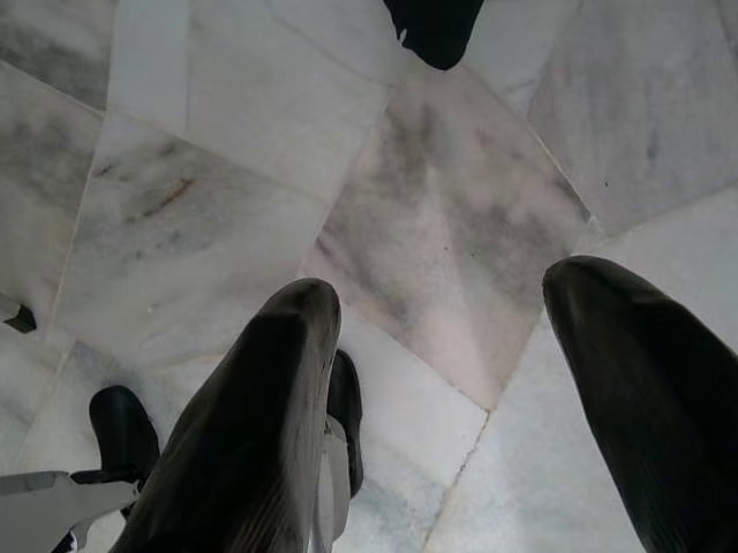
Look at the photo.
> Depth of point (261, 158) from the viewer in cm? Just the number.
65
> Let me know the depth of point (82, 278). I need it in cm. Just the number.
66
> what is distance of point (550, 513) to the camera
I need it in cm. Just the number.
62
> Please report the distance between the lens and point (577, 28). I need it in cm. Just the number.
65
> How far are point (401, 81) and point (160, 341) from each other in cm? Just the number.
50
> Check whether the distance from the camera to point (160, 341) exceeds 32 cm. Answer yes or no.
Yes
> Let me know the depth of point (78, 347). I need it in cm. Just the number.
65
